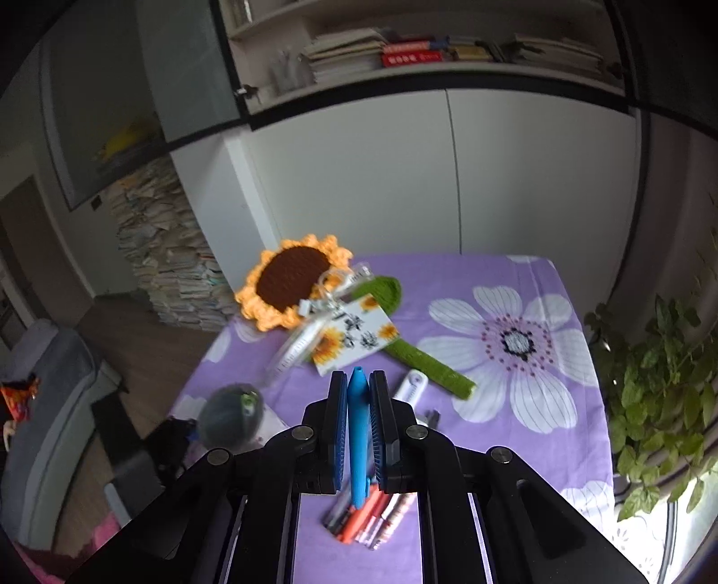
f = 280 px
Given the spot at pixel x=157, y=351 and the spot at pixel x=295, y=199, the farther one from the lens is the spot at pixel x=157, y=351.
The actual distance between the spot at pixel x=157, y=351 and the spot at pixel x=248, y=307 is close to 1.343 m.
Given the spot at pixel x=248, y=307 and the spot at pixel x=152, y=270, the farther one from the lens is the spot at pixel x=152, y=270.
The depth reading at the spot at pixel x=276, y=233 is 0.794 m.
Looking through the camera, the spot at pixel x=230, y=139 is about 0.564 m away.
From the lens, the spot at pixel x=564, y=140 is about 0.404 m away.
